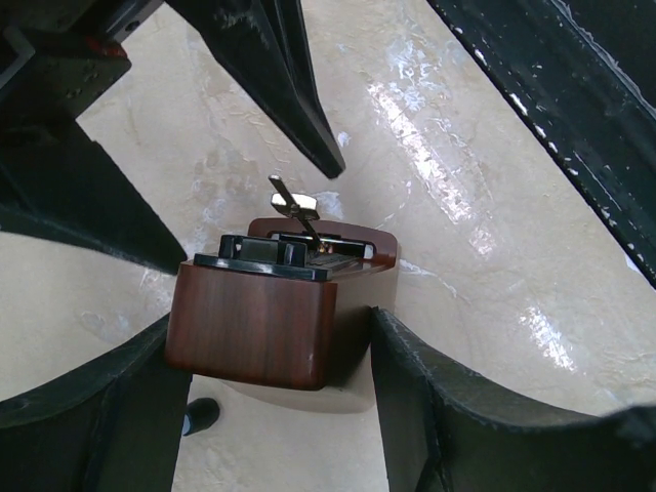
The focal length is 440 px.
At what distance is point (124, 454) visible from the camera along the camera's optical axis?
8.6 centimetres

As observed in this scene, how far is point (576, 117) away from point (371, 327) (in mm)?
241

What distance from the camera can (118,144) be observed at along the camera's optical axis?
1.070ft

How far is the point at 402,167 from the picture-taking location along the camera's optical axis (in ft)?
1.006

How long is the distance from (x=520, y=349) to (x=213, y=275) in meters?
0.240

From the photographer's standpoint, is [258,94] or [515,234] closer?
[258,94]

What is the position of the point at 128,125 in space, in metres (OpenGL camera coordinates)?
(-0.152, 0.092, -0.328)

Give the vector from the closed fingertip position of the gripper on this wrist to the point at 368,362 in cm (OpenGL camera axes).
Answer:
(3.0, -1.5, -0.8)

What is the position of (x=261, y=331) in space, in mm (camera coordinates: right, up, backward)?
(-15, -19, -97)

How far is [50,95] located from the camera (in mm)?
150

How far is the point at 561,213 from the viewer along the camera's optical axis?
0.293 metres

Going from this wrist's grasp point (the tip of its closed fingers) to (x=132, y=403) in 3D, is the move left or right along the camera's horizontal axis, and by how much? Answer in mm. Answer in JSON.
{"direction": "left", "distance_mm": 26}

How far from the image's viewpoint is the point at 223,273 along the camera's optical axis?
101 millimetres

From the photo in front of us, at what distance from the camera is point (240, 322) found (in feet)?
0.321

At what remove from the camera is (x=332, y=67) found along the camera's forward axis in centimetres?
32.3

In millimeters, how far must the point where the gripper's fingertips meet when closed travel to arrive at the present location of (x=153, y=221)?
81

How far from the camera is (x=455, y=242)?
296mm

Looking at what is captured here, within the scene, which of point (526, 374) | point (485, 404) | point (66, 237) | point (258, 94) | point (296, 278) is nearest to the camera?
point (485, 404)

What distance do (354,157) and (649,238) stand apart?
0.194m

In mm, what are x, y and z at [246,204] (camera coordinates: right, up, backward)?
(-58, 29, -310)

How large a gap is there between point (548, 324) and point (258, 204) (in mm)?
206

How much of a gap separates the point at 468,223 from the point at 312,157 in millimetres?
174

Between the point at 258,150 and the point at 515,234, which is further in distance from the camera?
the point at 258,150

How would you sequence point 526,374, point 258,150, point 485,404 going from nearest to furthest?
1. point 485,404
2. point 526,374
3. point 258,150

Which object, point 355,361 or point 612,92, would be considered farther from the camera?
point 612,92

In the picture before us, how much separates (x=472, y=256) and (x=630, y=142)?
126 millimetres

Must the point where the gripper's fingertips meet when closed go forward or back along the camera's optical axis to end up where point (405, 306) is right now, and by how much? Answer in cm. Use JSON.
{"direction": "forward", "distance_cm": 14.4}
